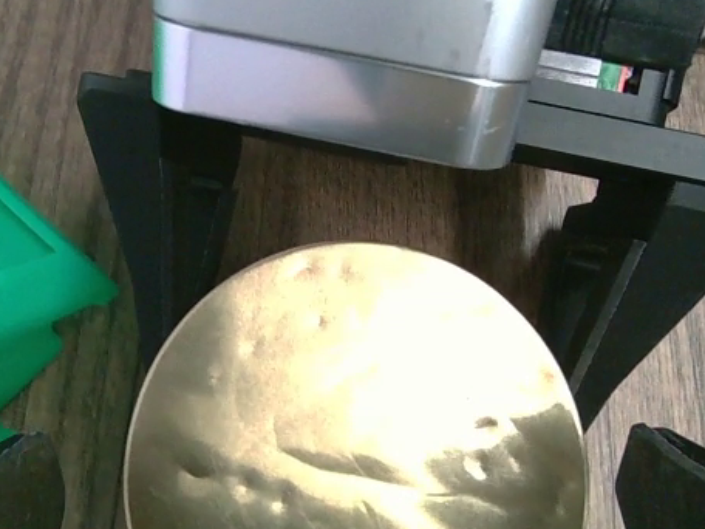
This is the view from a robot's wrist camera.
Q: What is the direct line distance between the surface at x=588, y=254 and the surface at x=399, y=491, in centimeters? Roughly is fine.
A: 9 cm
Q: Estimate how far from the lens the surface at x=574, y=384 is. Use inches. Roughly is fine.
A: 5 in
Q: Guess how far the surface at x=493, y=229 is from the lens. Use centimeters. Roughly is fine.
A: 19 cm
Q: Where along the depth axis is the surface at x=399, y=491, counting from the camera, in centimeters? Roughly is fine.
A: 11 cm
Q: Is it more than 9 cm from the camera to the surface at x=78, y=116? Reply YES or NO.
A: YES
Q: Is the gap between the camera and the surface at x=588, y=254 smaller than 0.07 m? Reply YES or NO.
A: NO
